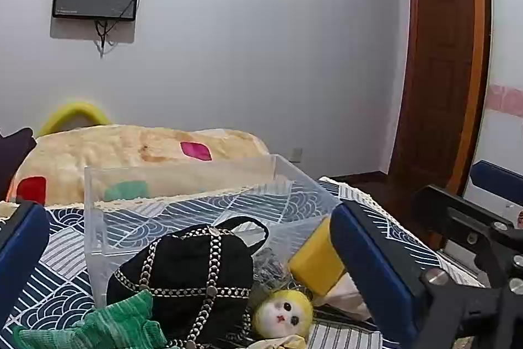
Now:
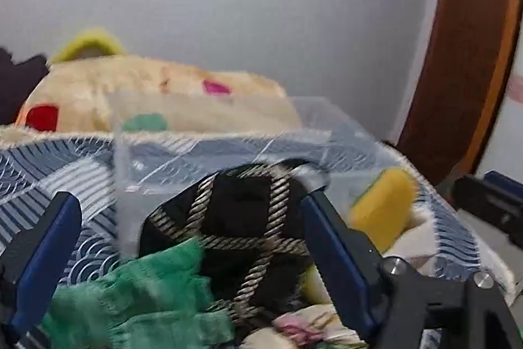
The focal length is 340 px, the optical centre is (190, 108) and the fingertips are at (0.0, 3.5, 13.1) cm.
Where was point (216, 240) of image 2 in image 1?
[163, 291]
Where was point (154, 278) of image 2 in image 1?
[113, 322]
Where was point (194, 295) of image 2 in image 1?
[149, 335]
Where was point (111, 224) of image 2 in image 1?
[88, 282]
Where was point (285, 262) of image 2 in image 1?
[225, 307]
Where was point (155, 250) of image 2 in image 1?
[116, 300]
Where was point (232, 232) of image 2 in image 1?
[176, 285]
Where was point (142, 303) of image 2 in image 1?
[106, 342]
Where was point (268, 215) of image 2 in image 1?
[208, 268]
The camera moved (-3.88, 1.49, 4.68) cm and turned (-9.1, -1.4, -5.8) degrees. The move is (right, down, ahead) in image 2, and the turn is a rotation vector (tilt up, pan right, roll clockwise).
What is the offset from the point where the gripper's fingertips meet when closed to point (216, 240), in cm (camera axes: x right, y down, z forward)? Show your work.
In image 1: (163, 291)
Lens distortion: too large to triangulate
Depth by eye ≈ 18.4 cm
Right of the camera ≈ 1.5 cm
Down from the camera ≈ 7.6 cm
Offset = (right, down, depth) − fingertips = (1.5, 7.6, 18.4) − (0.0, 3.5, 13.1) = (1.5, 4.1, 5.3) cm
Between the fingers? no
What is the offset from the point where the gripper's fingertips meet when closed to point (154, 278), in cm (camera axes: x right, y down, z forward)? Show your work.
In image 1: (113, 322)
Lens distortion: too large to triangulate
Depth by eye ≈ 16.0 cm
Right of the camera ≈ -1.9 cm
Down from the camera ≈ 8.9 cm
Offset = (right, down, depth) − fingertips = (-1.9, 8.9, 16.0) − (0.0, 3.5, 13.1) = (-1.9, 5.4, 2.9) cm
Between the fingers? no
